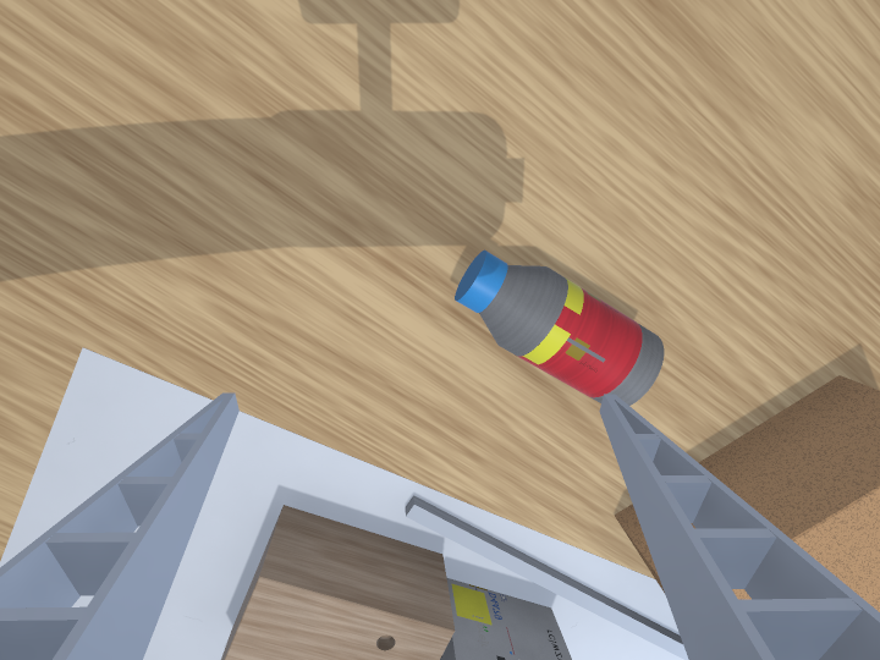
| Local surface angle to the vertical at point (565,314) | 70° |
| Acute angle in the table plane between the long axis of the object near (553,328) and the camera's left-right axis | 31° |
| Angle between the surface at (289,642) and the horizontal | 0° |
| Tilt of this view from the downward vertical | 16° |
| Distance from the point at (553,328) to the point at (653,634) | 10.2 inches |
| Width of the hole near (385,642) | 0.4 inches |
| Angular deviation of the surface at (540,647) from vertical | 0° |
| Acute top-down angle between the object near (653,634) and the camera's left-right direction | 34° |
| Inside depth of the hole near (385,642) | 0.3 inches |
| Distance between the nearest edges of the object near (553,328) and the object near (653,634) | 4.5 inches |
